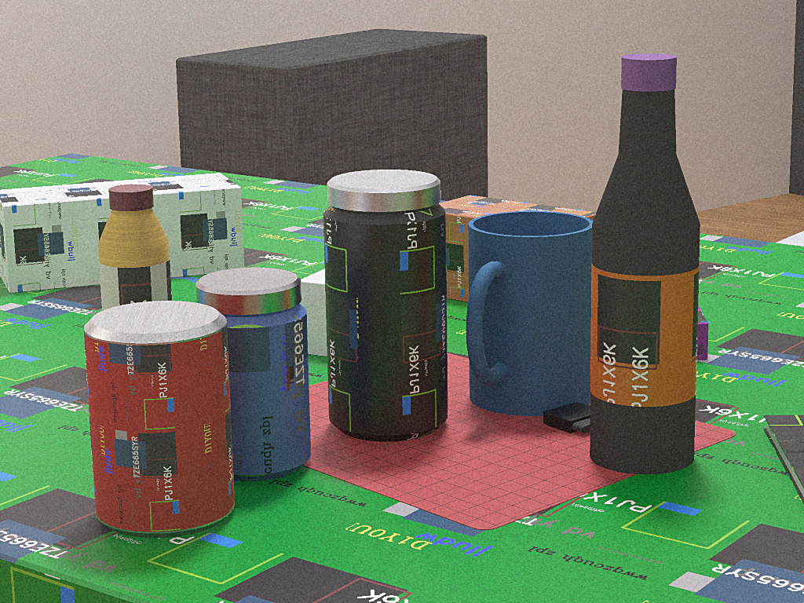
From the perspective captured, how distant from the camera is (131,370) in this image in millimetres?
887

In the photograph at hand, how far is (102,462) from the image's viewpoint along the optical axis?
91.1cm

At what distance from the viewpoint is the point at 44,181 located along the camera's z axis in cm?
191.1

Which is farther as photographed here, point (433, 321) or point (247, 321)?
point (433, 321)

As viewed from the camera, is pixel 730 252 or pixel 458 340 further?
pixel 730 252

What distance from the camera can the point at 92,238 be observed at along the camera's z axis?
4.719 feet

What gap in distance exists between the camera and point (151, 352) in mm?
884

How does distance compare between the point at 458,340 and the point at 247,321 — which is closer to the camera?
the point at 247,321

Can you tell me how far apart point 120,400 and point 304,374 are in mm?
132

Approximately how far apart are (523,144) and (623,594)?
3.446 meters

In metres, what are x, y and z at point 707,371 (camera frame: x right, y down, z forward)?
(0.206, 0.047, 1.183)

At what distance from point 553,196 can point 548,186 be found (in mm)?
32

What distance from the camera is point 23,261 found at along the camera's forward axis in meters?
1.424

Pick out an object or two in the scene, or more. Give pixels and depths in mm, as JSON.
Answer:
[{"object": "box", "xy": [77, 217], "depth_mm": 1430}]

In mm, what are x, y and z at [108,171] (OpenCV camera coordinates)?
(-327, -145, 1965)

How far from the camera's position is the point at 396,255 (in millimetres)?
1019

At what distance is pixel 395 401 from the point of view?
1041 millimetres

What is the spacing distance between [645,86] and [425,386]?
0.738 feet
